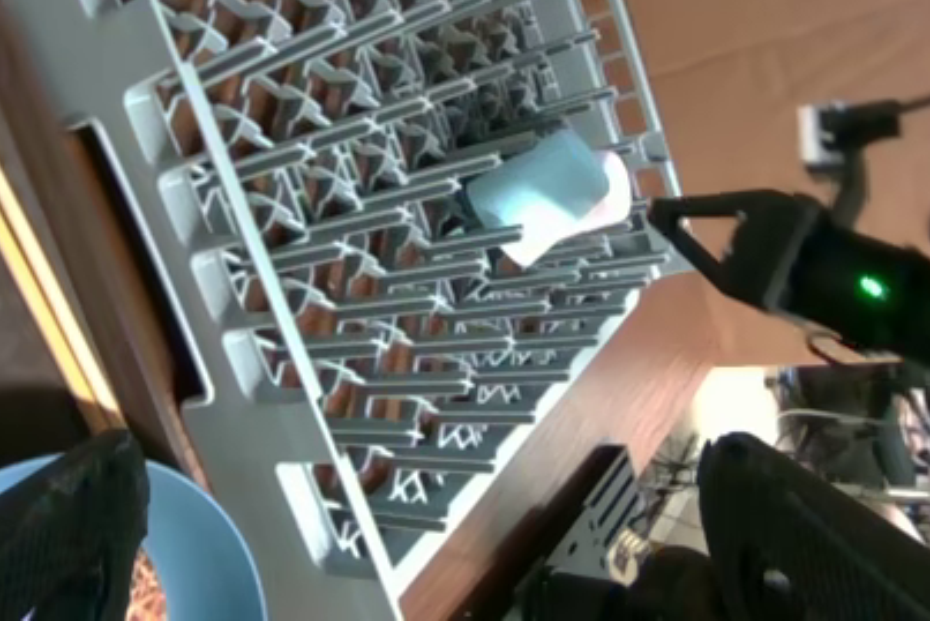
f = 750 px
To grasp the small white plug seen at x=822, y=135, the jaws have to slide right.
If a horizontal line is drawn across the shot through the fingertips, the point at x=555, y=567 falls below it.
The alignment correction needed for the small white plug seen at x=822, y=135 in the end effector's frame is 218 millimeters right and 75 millimeters down.
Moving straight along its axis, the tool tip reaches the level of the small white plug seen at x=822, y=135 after 320 millimeters.
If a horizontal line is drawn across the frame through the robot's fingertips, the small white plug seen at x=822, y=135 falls above it.
